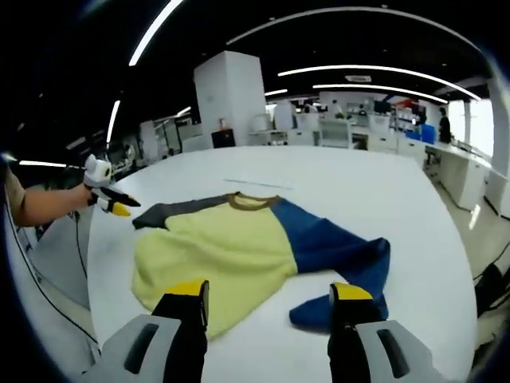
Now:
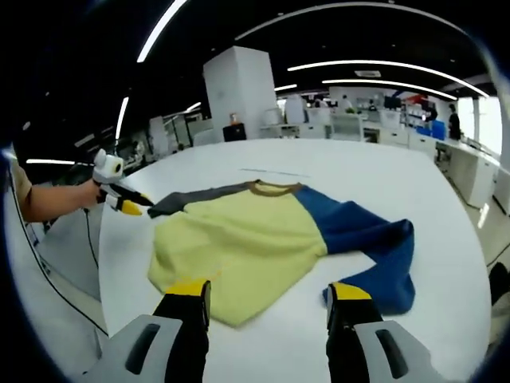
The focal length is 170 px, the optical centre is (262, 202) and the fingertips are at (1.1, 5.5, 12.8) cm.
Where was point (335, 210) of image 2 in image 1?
[309, 227]
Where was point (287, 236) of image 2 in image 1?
[260, 254]
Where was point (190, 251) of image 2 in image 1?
[167, 268]
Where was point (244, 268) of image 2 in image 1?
[216, 285]
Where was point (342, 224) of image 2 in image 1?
[315, 242]
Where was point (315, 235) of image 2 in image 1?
[287, 254]
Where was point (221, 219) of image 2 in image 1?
[198, 235]
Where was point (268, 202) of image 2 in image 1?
[246, 216]
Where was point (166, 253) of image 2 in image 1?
[145, 268]
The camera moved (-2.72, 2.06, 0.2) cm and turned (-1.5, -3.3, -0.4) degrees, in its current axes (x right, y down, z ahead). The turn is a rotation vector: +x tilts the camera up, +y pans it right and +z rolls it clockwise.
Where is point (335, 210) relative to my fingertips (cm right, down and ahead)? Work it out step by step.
Same point in image 1: (309, 227)
Lens distortion: too large to triangulate
Depth by eye ≈ 25.5 cm
Right of the camera ≈ 11.6 cm
Down from the camera ≈ 1.2 cm
From the fingertips = (right, down, depth) - fingertips = (11.6, 1.2, 25.5) - (1.1, 5.5, 12.8) = (10.5, -4.3, 12.7) cm
Would closing now pinch that exact spot? no
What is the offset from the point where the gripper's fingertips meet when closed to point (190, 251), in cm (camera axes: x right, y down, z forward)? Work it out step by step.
Same point in image 1: (167, 268)
Lens distortion: too large to triangulate
Depth by eye ≈ 22.0 cm
Right of the camera ≈ -10.3 cm
Down from the camera ≈ 7.0 cm
From the fingertips = (right, down, depth) - fingertips = (-10.3, 7.0, 22.0) - (1.1, 5.5, 12.8) = (-11.4, 1.5, 9.2) cm
Would closing now pinch that exact spot? no
